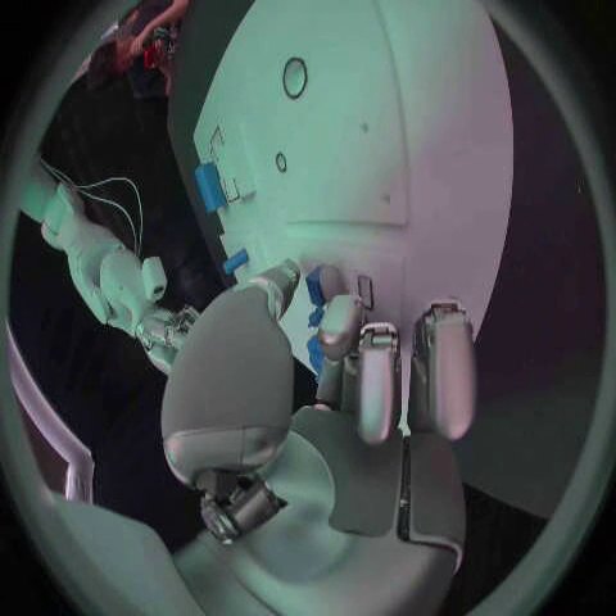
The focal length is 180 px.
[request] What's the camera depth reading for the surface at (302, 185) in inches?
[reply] 4.6 inches
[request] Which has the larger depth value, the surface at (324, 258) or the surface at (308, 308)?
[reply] the surface at (308, 308)
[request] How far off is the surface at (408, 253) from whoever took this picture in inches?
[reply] 3.5 inches
